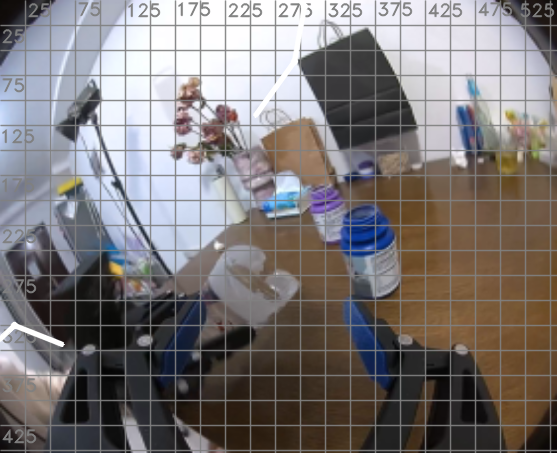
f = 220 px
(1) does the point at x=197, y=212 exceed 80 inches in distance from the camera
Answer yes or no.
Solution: No.
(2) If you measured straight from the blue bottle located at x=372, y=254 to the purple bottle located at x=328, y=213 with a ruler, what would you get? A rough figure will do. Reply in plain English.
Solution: The real-world distance between the blue bottle located at x=372, y=254 and the purple bottle located at x=328, y=213 is approximately 6 inches.
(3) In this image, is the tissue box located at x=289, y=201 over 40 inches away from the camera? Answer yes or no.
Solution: No.
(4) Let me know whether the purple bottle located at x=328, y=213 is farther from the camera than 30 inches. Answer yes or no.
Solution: No.
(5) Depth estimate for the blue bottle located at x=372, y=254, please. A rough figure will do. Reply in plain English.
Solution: The camera is separated from the blue bottle located at x=372, y=254 by 8 inches.
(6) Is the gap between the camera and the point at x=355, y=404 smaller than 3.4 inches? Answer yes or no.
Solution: No.
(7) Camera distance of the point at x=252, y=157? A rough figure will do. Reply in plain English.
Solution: The image puts the point at x=252, y=157 at a depth of 29 inches.
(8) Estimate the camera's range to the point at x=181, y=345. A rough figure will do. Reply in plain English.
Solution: Seen from the camera, the point at x=181, y=345 lies at a depth of 3 inches.
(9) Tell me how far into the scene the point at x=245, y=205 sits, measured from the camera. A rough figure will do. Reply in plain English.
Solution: From the viewpoint of this photo, the point at x=245, y=205 is 38 inches away.
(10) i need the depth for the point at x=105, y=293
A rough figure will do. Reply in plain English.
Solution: The image puts the point at x=105, y=293 at a depth of 5 inches.
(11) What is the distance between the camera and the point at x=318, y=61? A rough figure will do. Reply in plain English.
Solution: Seen from the camera, the point at x=318, y=61 lies at a depth of 19 inches.
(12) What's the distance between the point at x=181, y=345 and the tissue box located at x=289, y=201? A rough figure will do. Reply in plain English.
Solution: The point at x=181, y=345 and the tissue box located at x=289, y=201 sit about 21 inches from each other.
